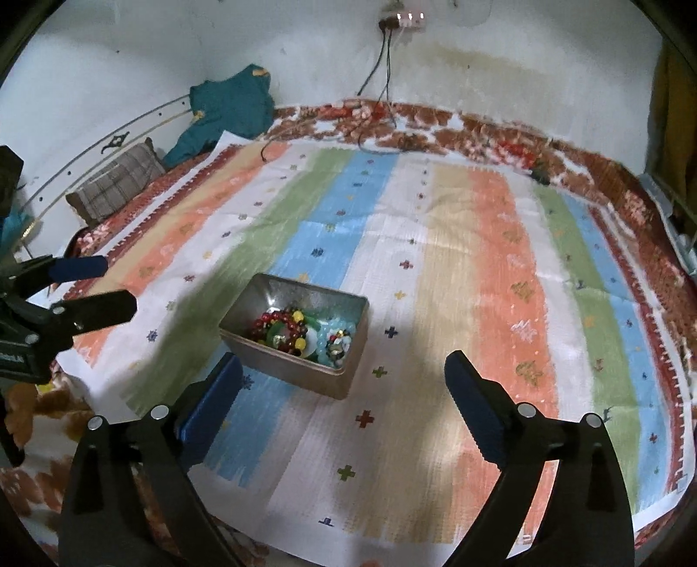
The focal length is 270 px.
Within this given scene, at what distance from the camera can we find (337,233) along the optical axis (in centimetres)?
45.3

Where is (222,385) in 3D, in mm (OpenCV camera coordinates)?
(-47, 38, 88)

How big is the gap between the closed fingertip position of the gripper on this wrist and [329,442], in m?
0.153

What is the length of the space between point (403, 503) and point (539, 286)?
371 mm

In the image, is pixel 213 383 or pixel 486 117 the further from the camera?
pixel 486 117

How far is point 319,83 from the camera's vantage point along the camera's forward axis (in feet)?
2.937

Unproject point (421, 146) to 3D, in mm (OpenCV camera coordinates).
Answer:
(226, -425, 725)

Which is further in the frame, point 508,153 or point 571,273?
point 508,153

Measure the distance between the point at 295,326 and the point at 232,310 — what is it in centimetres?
8.3

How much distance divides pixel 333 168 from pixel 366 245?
0.317 m

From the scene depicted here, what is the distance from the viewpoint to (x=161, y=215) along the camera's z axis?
55.7 centimetres

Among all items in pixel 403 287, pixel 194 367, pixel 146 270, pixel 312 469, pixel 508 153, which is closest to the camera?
pixel 312 469

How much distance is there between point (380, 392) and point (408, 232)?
0.277 meters

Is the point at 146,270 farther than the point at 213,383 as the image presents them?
Yes

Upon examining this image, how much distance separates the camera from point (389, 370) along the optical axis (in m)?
0.286

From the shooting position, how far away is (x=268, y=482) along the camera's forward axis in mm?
193

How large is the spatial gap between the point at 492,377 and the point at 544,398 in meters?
0.080

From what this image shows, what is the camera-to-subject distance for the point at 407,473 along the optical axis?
0.202 m

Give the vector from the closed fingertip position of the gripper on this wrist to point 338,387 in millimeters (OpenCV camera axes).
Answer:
(-10, 61, 113)

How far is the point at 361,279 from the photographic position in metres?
0.381

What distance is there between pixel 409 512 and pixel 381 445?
7.6cm

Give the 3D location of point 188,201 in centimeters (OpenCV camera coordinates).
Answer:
(-41.4, -21.9, 58.6)

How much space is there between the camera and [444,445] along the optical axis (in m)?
0.222

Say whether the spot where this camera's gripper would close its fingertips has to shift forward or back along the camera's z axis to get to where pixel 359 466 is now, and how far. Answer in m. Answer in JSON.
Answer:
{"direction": "forward", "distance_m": 0.079}

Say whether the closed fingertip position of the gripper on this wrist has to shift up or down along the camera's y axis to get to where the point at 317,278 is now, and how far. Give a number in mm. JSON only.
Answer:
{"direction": "up", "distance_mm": 47}

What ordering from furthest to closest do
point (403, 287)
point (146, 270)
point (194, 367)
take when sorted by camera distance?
1. point (146, 270)
2. point (403, 287)
3. point (194, 367)

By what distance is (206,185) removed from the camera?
2.088 feet
